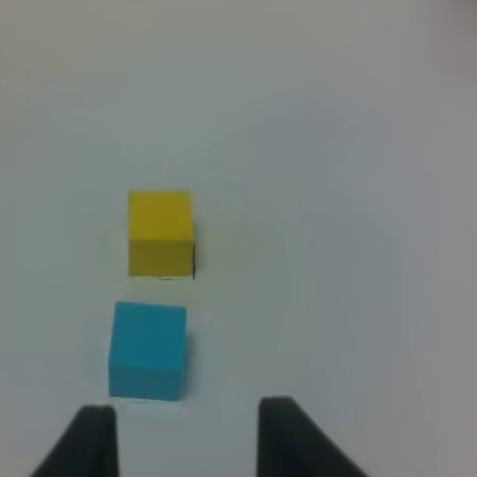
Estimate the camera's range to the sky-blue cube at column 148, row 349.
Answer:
Roughly 0.366 m.
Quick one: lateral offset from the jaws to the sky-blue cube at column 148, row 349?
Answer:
Maybe 0.002 m to the left.
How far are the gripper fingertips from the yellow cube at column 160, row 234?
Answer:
0.297 m, roughly.
